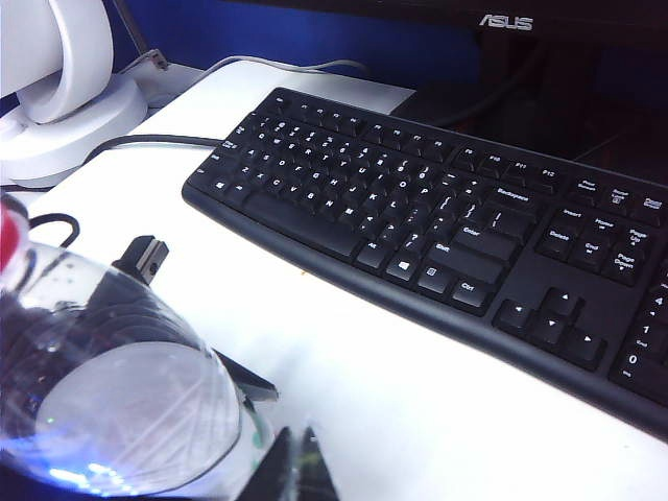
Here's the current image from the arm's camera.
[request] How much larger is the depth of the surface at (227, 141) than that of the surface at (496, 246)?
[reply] From the camera, the surface at (227, 141) is more distant than the surface at (496, 246) by 0.139 meters.
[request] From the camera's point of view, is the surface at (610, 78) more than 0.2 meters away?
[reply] Yes.
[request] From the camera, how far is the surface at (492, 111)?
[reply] Along the camera's viewing axis, the surface at (492, 111) is 0.357 meters out.
